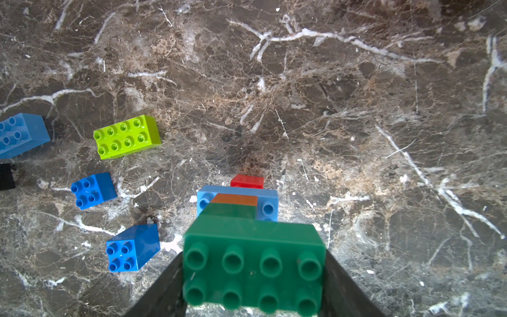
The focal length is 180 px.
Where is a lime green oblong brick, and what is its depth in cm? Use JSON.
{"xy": [132, 135], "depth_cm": 19.7}
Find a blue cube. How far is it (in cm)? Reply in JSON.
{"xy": [134, 246], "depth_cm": 18.3}
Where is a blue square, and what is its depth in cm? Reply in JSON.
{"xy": [94, 190], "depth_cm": 20.4}
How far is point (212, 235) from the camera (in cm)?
8.0
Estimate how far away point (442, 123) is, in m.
0.188
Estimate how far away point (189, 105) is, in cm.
20.9
